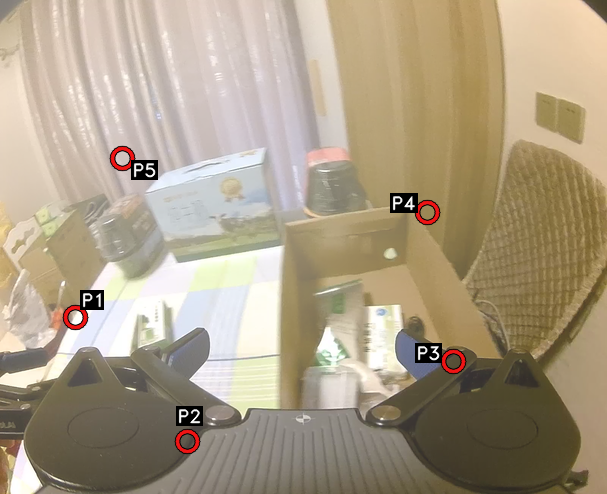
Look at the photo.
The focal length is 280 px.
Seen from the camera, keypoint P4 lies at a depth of 817 mm.
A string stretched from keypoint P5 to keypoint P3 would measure 1842 mm.
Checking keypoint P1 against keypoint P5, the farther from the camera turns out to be keypoint P5.
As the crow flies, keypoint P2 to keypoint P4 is 896 mm.
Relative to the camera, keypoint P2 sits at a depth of 45 mm.
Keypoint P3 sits 77 mm from the camera.
